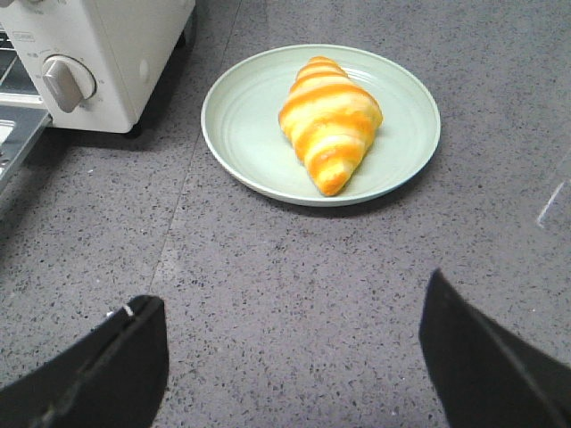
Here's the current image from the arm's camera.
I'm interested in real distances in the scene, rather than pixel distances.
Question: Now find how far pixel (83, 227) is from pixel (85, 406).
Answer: 27.8 cm

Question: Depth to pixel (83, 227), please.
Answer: 32.7 cm

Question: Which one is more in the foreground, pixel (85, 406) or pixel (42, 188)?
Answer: Pixel (85, 406)

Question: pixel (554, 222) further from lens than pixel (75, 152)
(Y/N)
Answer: N

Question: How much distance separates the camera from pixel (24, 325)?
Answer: 28.0 cm

